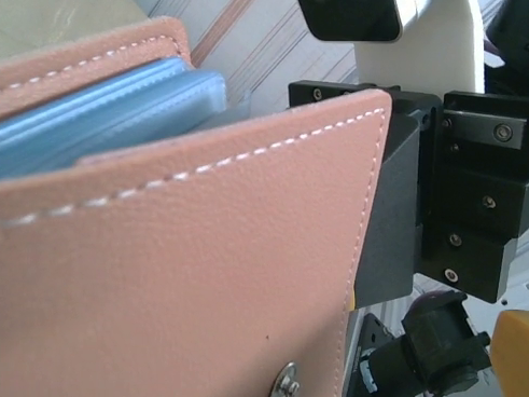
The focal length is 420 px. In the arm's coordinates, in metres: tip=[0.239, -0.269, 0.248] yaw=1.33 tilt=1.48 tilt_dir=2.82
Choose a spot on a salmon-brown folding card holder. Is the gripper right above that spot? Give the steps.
Salmon-brown folding card holder: pixel (119, 291)
Spot straight below the gripper: (284, 331)
Offset right in the picture ≈ -0.041 m
Offset up in the picture ≈ -0.021 m (measured parallel to the ground, though from here the point appears above the landing spot)
Picture right, in the arm's axes = (cos(yaw), sin(yaw)) = (cos(1.33), sin(1.33)) = (0.238, 0.971)
Picture up, in the arm's axes = (-sin(yaw), cos(yaw)) = (-0.971, 0.238)
Move = offset right * picture right + offset up * picture up = -0.041 * (0.238, 0.971) + (-0.021) * (-0.971, 0.238) = (0.011, -0.045) m
New position = tip + move = (0.239, -0.269) + (0.011, -0.045) = (0.250, -0.314) m
Distance to move = sqrt(0.011^2 + (-0.045)^2) = 0.046 m
Lined up (within 0.02 m)? 0.046 >= 0.02, so no
